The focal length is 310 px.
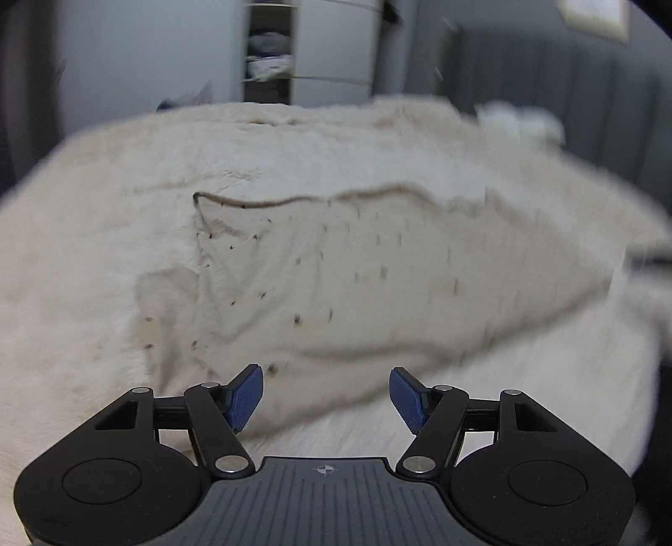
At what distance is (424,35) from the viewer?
4.874 ft

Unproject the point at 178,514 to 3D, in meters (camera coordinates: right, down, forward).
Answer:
(-0.027, 0.039, 0.043)

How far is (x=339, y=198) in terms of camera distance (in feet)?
1.498

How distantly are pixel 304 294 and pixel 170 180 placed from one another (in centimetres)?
40.1

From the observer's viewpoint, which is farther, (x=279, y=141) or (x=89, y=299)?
(x=279, y=141)

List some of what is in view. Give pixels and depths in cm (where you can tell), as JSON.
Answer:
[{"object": "cream garment", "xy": [336, 286], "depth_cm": 31.0}, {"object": "fluffy white blanket", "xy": [105, 378], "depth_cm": 20.0}, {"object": "white pillow", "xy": [520, 120], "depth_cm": 96.5}, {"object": "grey headboard", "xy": [568, 104]}, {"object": "shelf", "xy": [269, 55], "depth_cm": 170.2}]

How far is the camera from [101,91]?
1560 mm

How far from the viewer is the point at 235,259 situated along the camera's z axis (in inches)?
12.82

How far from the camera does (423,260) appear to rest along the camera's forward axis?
0.352 m

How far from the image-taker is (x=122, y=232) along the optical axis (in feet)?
1.218

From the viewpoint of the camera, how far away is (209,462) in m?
0.061

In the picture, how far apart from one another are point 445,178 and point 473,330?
1.407 ft

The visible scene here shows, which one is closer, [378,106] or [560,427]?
[560,427]

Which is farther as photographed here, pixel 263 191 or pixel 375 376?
pixel 263 191

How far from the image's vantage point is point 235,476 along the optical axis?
0.058 meters

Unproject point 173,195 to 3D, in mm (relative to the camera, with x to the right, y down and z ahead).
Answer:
(-250, -170, 461)

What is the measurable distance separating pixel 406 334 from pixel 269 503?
244mm

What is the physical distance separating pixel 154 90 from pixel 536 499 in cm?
265.1
